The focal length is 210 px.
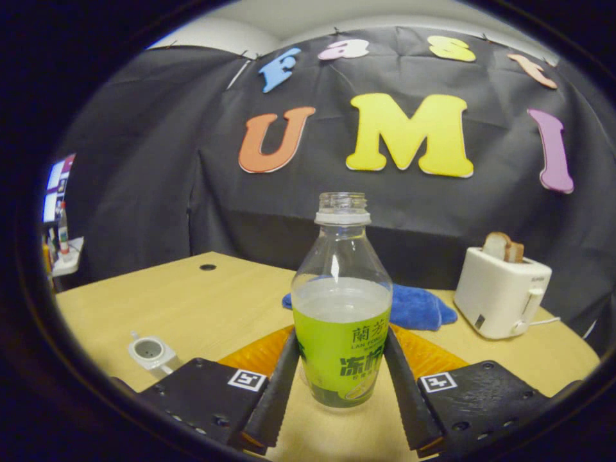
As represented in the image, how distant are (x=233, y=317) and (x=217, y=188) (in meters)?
0.747

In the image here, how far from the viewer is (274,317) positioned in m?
0.359

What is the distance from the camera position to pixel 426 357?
7.7cm

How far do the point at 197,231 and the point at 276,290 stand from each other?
2.504ft

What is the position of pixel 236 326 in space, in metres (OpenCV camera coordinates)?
(-0.133, 0.185, 0.310)

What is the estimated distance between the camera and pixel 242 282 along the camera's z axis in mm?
531

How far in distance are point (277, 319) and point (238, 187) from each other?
2.169ft

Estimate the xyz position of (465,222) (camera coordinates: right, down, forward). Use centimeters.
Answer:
(39.2, -2.8, 41.0)

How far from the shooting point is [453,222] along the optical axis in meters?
0.428

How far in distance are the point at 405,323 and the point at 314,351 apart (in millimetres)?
304

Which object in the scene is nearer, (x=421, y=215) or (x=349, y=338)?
(x=349, y=338)

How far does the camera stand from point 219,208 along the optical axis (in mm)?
897

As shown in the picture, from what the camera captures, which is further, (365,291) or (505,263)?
(505,263)

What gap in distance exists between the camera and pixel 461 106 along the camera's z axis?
373mm

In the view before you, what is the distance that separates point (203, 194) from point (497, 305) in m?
1.216

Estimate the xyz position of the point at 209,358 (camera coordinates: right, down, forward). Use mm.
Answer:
(-151, 195, 211)

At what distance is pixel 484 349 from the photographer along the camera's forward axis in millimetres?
194

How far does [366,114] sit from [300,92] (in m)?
0.360

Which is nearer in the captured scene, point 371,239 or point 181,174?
point 371,239

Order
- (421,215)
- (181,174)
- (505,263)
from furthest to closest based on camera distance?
(181,174) > (421,215) > (505,263)

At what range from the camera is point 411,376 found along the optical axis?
0.206 ft

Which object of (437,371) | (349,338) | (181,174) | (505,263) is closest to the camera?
(437,371)

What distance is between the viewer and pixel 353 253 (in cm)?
11.0
